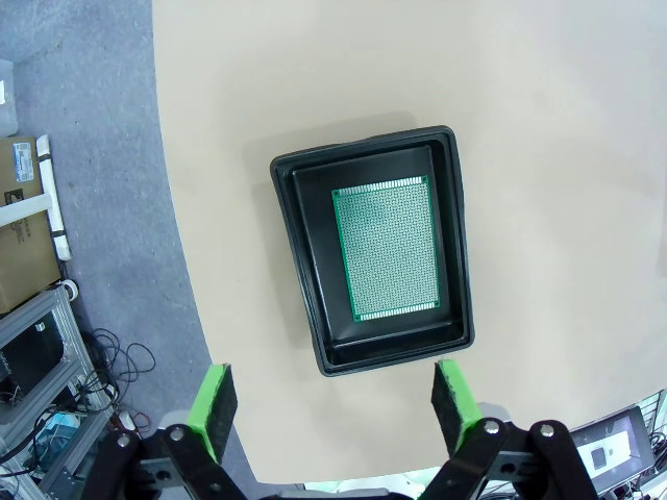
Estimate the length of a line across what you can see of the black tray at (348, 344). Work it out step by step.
Real size ≈ 13.3 cm
Edge pixels: (296, 266), (464, 235)
Apparent size = √((464 - 296)² + (266 - 235)²) = 171 px
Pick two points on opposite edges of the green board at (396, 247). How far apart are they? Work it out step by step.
Real size ≈ 7.8 cm
Edge pixels: (343, 256), (434, 241)
Apparent size = √((434 - 343)² + (256 - 241)²) = 92 px
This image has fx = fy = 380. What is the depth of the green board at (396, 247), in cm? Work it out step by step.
Depth = focal length · real size / apparent size = 380 · 7.8 / 92 = 32.2 cm
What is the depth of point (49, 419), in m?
1.254
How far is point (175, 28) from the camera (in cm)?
25.3
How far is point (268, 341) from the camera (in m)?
0.340
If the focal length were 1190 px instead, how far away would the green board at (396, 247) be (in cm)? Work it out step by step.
Depth = focal length · real size / apparent size = 1190 · 7.8 / 92 = 100.9 cm
